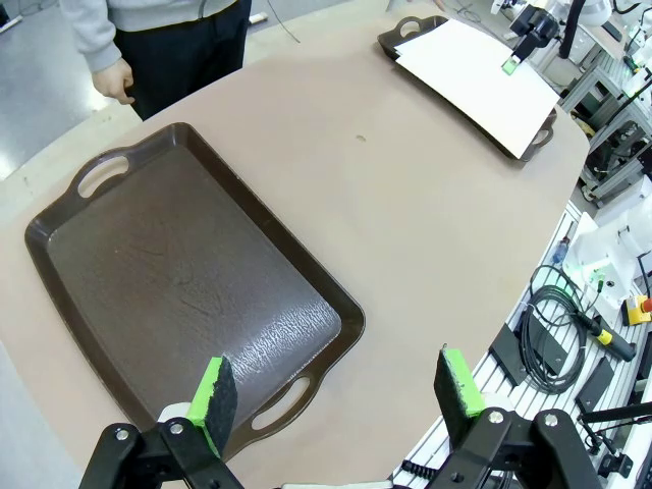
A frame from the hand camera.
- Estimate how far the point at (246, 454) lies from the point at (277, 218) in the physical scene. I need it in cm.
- Approximately 28.8 cm.
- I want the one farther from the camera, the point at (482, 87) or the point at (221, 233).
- Probably the point at (482, 87).
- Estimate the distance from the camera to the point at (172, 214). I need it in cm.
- It's 45.2 cm away.
